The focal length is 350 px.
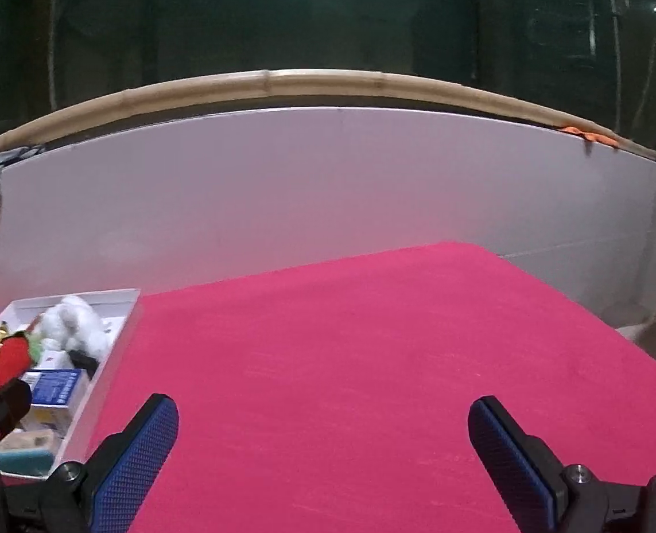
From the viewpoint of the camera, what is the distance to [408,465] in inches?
9.29

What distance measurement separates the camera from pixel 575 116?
0.738 m

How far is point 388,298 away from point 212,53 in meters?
0.550

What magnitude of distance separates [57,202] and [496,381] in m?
0.600

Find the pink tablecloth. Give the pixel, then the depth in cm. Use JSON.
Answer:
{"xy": [356, 358], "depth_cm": 35.7}

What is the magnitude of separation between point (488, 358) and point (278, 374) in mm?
222

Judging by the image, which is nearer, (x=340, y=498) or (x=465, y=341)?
(x=340, y=498)

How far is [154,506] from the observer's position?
7.68 inches

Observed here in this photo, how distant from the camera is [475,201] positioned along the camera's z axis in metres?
0.633

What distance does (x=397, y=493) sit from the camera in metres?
0.213

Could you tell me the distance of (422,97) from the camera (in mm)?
572

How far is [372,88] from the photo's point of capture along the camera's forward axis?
0.534 meters

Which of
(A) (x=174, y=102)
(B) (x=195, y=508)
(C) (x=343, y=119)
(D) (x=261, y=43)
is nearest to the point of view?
(B) (x=195, y=508)

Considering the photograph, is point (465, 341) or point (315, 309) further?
point (315, 309)

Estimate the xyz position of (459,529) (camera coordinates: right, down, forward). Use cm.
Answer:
(9.2, 17.7, 17.9)

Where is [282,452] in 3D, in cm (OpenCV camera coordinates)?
(-3.6, 14.7, 25.1)

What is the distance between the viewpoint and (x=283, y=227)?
20.92 inches

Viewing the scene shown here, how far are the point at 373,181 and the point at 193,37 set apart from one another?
0.442 metres
